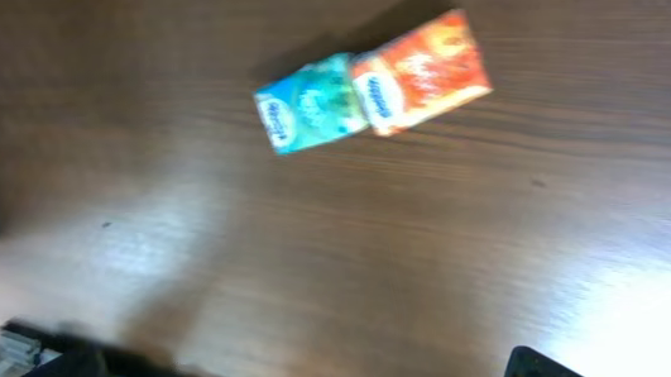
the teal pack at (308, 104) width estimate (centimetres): 7.2
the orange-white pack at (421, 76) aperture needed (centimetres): 7.5
